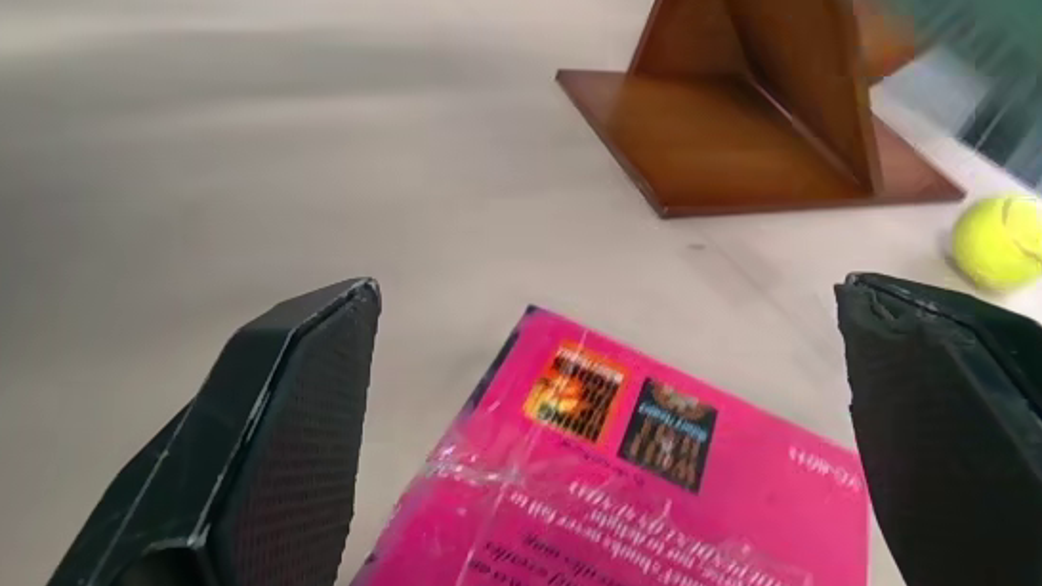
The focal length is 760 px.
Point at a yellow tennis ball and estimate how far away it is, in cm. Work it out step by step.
Location: (1000, 241)
Edge pixels: (985, 199), (1022, 287)
Size in pixels = √((1022 - 985)² + (287 - 199)²) = 95 px
Physical size ≈ 5.7 cm
Distance from the camera = focal length × physical size / size in pixels = 760 × 5.7 / 95 = 45.6 cm
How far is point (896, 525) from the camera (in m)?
0.083
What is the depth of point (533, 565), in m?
0.211
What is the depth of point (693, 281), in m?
0.381
